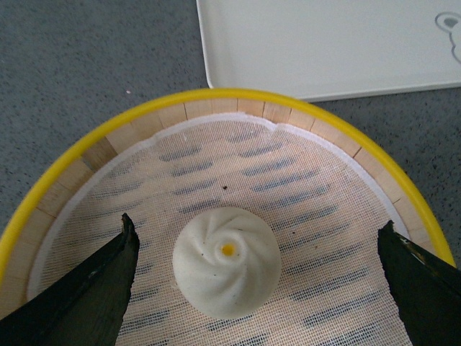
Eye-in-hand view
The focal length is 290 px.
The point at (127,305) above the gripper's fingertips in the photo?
no
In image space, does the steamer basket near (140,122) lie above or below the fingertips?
above
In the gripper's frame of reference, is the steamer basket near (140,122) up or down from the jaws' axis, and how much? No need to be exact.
up 1cm
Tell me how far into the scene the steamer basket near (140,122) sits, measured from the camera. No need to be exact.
18cm
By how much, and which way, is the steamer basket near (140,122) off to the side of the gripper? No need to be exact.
left 6cm
